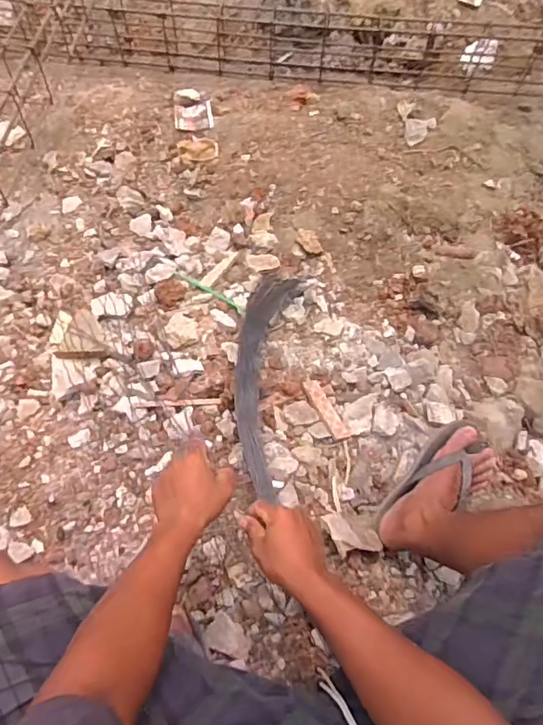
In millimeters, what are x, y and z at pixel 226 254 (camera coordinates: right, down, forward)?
(-108, -258, 1253)

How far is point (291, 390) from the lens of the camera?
40.95 inches

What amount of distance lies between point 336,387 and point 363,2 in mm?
1301

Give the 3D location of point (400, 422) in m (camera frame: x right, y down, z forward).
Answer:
(0.252, 0.117, 1.024)

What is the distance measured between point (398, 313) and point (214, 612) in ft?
2.378

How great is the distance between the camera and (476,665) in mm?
508

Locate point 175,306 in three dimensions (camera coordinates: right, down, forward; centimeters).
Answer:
(-21.3, -12.3, 115.3)

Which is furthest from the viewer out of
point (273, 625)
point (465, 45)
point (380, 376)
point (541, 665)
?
point (465, 45)

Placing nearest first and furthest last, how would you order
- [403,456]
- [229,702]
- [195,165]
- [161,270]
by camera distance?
1. [229,702]
2. [403,456]
3. [161,270]
4. [195,165]

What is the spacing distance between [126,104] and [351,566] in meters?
1.335

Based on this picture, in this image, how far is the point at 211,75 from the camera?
1.726 meters

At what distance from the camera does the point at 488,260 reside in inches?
48.53

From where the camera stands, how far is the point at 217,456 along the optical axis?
0.979 metres

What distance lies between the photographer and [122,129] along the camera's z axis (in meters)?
1.442

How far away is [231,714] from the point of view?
1.691 feet

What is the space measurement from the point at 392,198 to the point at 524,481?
0.717 m

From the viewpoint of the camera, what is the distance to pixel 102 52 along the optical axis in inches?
67.89

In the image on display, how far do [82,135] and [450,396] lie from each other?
1.172 metres

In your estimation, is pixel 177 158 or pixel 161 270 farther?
pixel 177 158

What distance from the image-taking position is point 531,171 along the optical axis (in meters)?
1.376

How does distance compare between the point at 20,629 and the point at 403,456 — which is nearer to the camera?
the point at 20,629

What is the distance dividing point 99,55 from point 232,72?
17.47 inches

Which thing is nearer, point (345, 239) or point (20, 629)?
point (20, 629)
